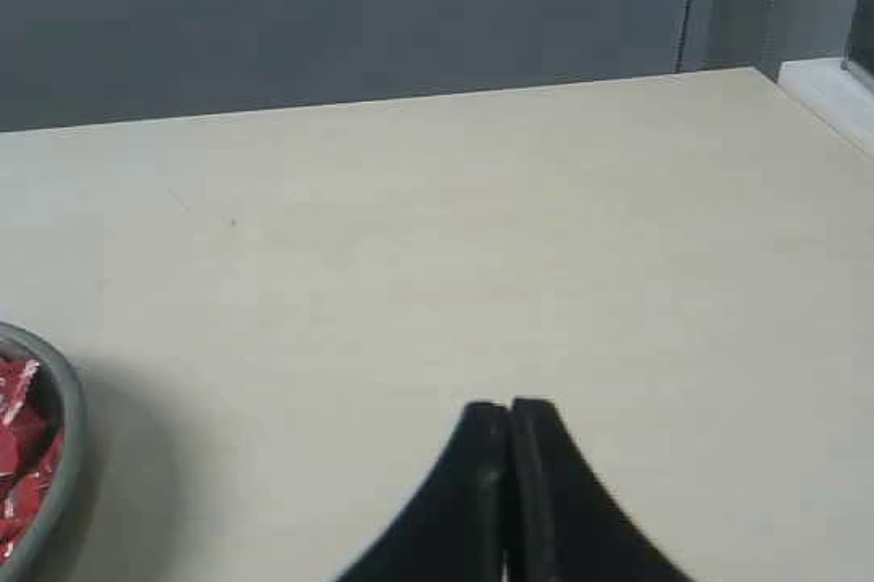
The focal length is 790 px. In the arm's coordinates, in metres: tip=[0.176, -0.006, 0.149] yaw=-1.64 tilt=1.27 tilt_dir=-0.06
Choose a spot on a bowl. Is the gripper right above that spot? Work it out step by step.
Bowl: pixel (65, 415)
Going straight down, the gripper lands: below the picture
Error right in the picture ≈ -0.181 m
Error up in the picture ≈ 0.139 m
Picture right, in the arm's axes = (cos(yaw), sin(yaw)) = (cos(-1.64), sin(-1.64)) = (-0.069, -0.998)
Picture up, in the arm's axes = (-sin(yaw), cos(yaw)) = (0.998, -0.069)
Move = error right * picture right + error up * picture up = -0.181 * (-0.069, -0.998) + 0.139 * (0.998, -0.069) = (0.151, 0.171) m
Target = tip + move = (0.176, -0.006) + (0.151, 0.171) = (0.327, 0.165) m
Length of the move = sqrt(0.151^2 + 0.171^2) = 0.228 m
Lined up (within 0.02 m)? 0.228 >= 0.02, so no
